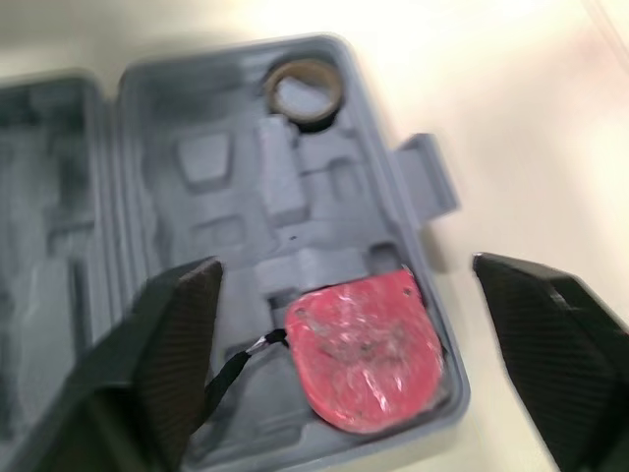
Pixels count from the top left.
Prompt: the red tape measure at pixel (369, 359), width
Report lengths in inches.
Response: 2.3 inches

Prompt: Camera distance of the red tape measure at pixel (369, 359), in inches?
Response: 5.9 inches

